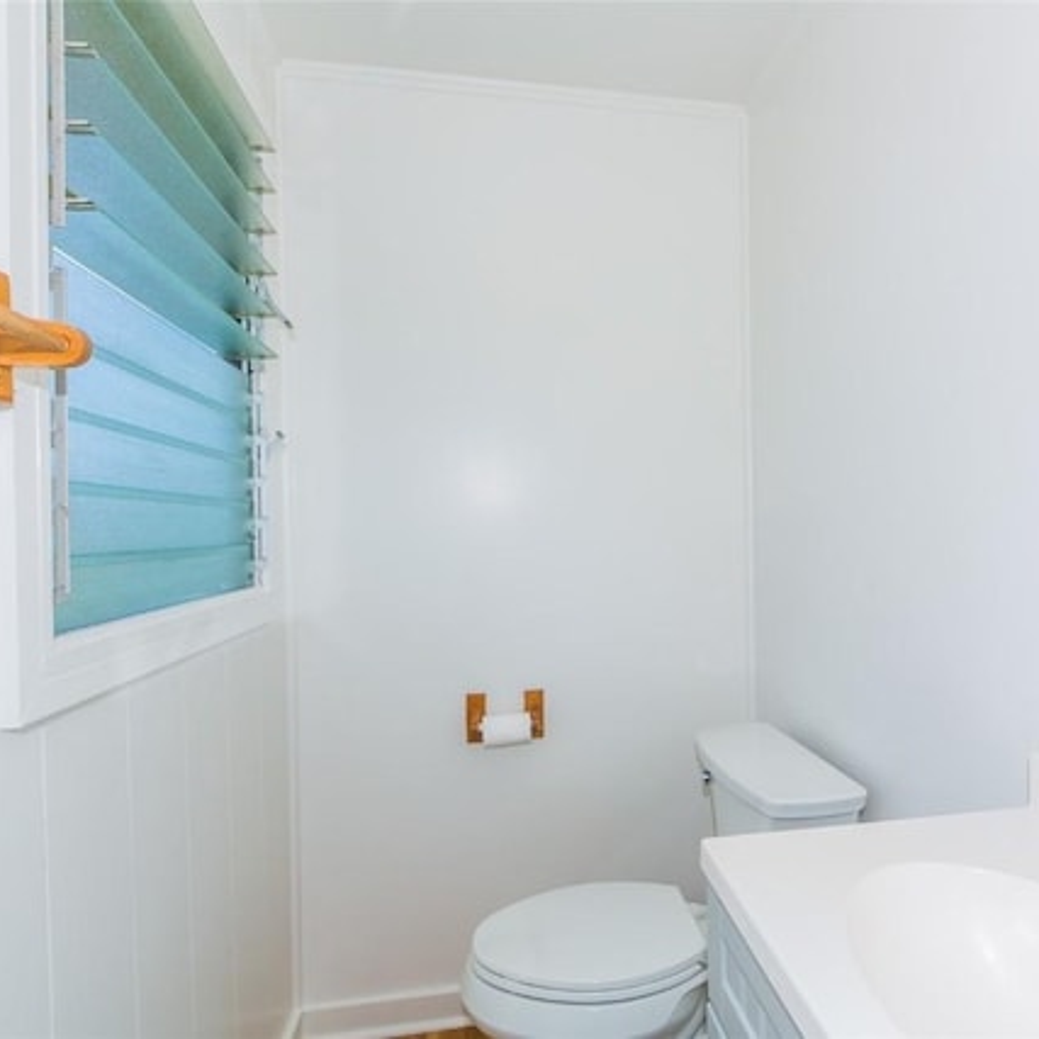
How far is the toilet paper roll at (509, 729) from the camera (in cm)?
181.7
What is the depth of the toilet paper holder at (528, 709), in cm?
186.5
